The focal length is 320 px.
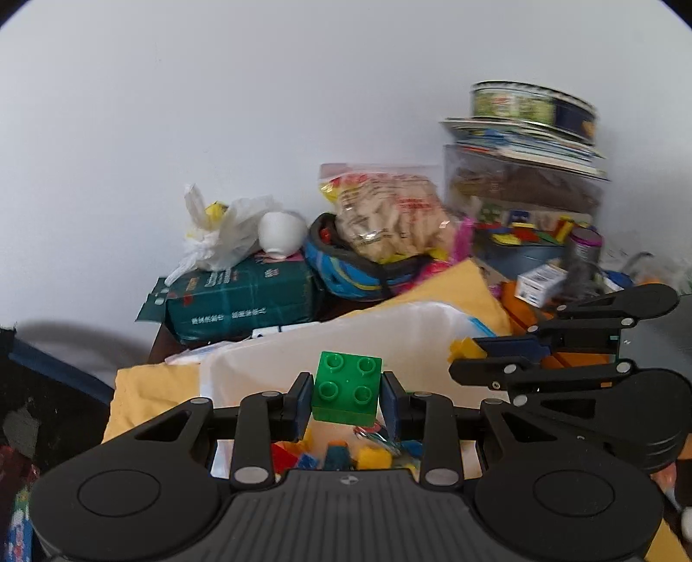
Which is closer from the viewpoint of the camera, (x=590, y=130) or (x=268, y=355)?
(x=268, y=355)

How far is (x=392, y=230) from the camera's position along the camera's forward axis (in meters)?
0.514

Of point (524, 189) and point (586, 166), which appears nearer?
point (586, 166)

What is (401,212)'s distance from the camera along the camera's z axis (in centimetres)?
52.1

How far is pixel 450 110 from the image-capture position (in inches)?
23.01

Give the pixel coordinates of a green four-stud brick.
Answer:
(347,387)

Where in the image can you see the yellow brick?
(462,348)

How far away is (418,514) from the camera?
0.163ft

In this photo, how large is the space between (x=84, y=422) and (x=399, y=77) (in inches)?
39.86

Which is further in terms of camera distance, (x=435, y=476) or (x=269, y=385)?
(x=269, y=385)

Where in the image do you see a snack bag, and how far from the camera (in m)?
(389, 212), 0.526 m

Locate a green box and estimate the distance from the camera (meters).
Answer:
[242,298], 0.499 meters

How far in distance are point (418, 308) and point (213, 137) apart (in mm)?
493

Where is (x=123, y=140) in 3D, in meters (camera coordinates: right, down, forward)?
(-0.430, -0.325, 0.454)

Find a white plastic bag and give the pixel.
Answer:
(225,234)

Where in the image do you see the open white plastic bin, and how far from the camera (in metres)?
[415,342], 0.344 metres

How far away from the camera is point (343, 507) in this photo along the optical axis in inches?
2.06

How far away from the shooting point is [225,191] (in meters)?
0.574

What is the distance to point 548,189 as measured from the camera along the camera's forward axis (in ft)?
1.567

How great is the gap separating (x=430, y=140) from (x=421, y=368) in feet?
1.669

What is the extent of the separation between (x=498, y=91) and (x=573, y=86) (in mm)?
543

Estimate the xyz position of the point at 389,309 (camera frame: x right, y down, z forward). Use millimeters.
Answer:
(44, 2, 320)

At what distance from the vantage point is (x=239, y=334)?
518 mm
